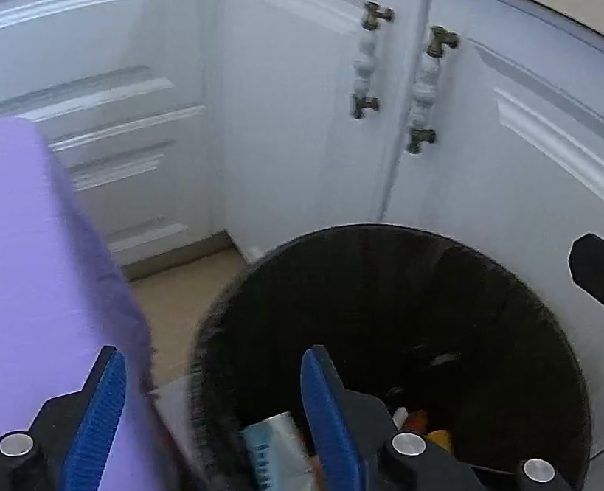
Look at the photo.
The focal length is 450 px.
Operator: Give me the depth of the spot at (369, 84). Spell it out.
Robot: Forty-one centimetres.
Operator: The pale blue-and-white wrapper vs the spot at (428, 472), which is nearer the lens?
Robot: The spot at (428, 472).
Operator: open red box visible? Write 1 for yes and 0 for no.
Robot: 0
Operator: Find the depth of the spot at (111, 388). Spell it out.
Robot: Ten centimetres.
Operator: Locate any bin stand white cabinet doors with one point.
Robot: (308, 93)
